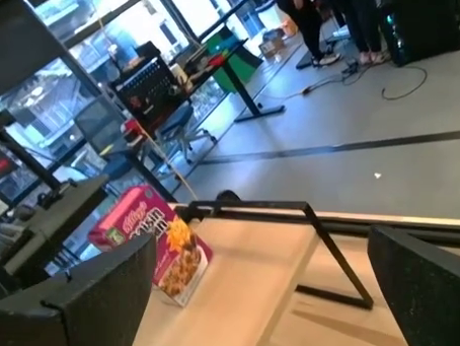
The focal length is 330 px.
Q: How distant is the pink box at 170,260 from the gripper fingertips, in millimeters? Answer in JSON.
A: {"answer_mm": 264}
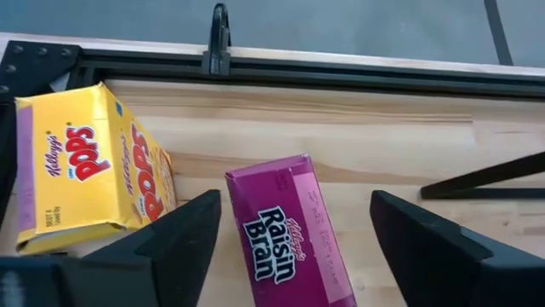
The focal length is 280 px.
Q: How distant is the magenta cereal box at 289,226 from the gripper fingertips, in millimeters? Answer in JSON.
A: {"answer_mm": 16}
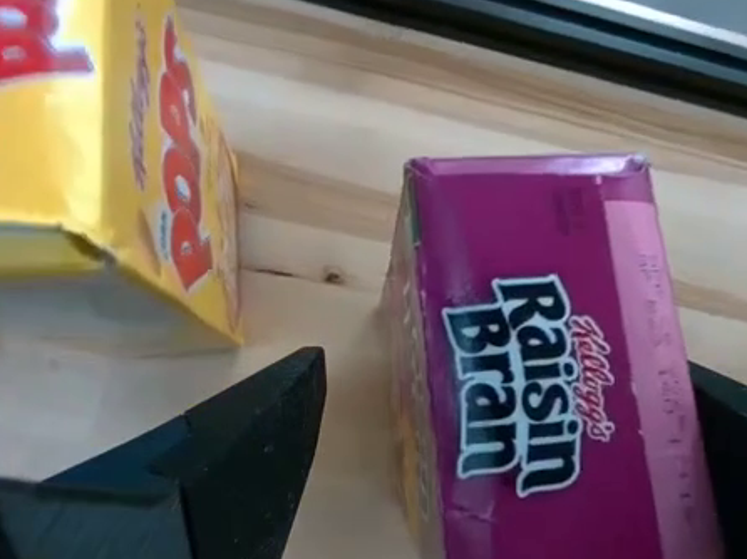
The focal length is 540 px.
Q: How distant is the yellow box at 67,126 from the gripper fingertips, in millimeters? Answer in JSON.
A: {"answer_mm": 82}
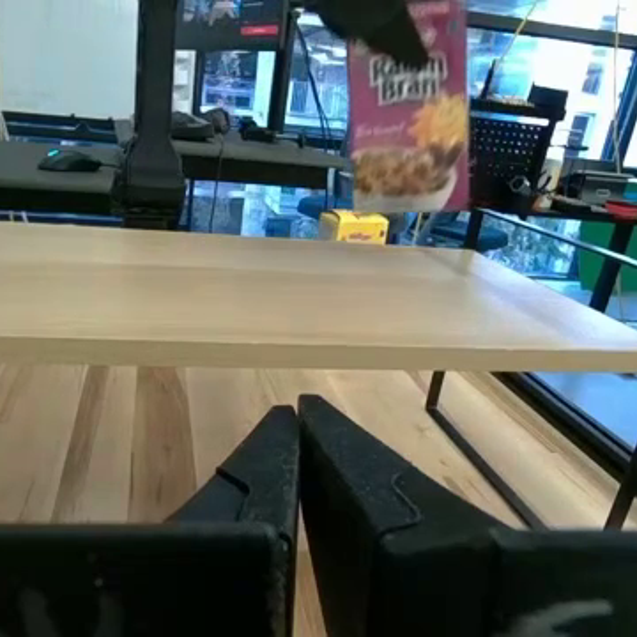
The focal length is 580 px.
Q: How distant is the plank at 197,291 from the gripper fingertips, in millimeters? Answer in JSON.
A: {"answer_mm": 192}
